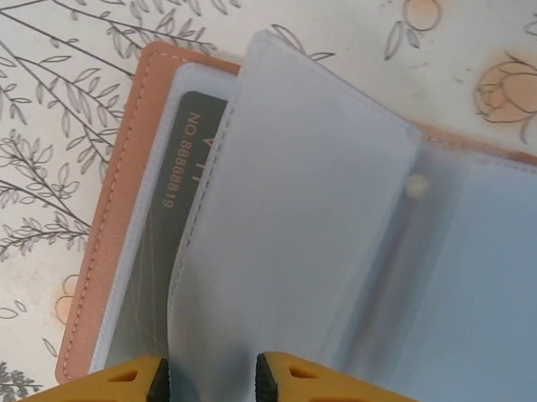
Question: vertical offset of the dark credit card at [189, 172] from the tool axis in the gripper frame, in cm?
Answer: 3.6 up

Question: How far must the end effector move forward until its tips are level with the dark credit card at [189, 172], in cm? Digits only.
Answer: 3.5

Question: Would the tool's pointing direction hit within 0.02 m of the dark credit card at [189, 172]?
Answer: No

